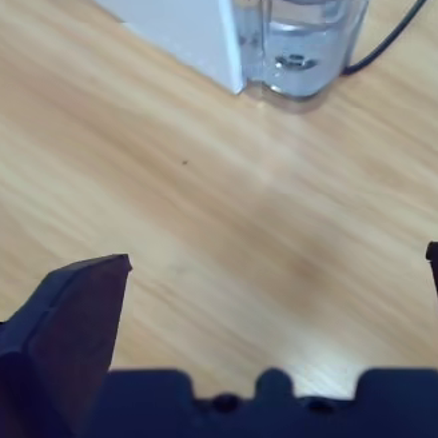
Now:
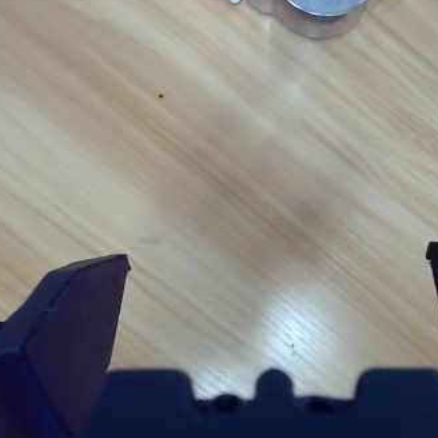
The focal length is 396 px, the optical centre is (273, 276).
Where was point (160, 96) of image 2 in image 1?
[184, 163]
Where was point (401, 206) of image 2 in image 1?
[378, 229]
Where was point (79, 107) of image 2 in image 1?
[125, 175]
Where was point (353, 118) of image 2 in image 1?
[332, 166]
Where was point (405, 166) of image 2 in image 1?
[377, 198]
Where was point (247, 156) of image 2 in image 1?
[253, 201]
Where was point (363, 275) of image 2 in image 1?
[353, 286]
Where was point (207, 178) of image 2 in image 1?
[222, 219]
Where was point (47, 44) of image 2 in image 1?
[101, 133]
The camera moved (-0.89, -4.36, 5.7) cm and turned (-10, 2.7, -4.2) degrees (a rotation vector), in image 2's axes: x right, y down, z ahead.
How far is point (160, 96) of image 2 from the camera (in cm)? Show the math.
Same point in image 1: (184, 163)
Lens distortion: small
Corrected for the turn = (184, 163) rotated by (10, -2.7, 4.2) degrees = (169, 74)
Disparity in y = 74 - 96 = -22 px
Pixels from centre = 74 - 276 = -202 px
Depth = (focal length × move down - pixels from centre × move ahead) / disparity = (396 × (-4.36) - (-202) × 5.7) / (-22) = (-1726.56 - (-1151.4)) / (-22) = -575.16 / (-22) = 26.1 cm
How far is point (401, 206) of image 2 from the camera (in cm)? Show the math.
Same point in image 1: (378, 229)
Lens distortion: small
Corrected for the turn = (378, 229) rotated by (10, -2.7, 4.2) degrees = (367, 165)
Disparity in y = 165 - 206 = -41 px
Pixels from centre = 165 - 276 = -111 px
Depth = (focal length × move down - pixels from centre × move ahead) / disparity = (396 × (-4.36) - (-111) × 5.7) / (-41) = (-1726.56 - (-632.7)) / (-41) = -1093.86 / (-41) = 26.7 cm
